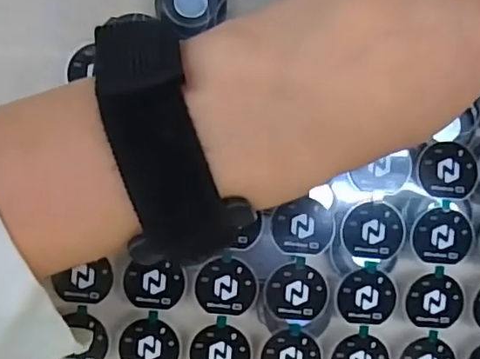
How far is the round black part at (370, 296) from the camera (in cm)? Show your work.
Endpoints: (336, 296), (396, 296)
Actual size ≈ 2.5 cm
Size in pixels = 396 − 336 = 60 px
Focal length ≈ 550 px
Distance from the camera = focal length × actual size ÷ size in pixels = 550 × 2.5 ÷ 60 = 22.9 cm
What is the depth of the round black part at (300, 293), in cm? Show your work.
Endpoints: (264, 293), (328, 293)
Actual size ≈ 2.6 cm
Size in pixels = 328 − 264 = 64 px
Distance from the camera = focal length × actual size ÷ size in pixels = 550 × 2.6 ÷ 64 = 22.3 cm
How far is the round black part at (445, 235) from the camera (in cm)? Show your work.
Endpoints: (410, 235), (473, 235)
Actual size ≈ 2.6 cm
Size in pixels = 473 − 410 = 63 px
Distance from the camera = focal length × actual size ÷ size in pixels = 550 × 2.6 ÷ 63 = 22.7 cm
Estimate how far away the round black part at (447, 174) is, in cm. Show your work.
Endpoints: (416, 170), (477, 170)
Actual size ≈ 2.5 cm
Size in pixels = 477 − 416 = 61 px
Distance from the camera = focal length × actual size ÷ size in pixels = 550 × 2.5 ÷ 61 = 22.5 cm
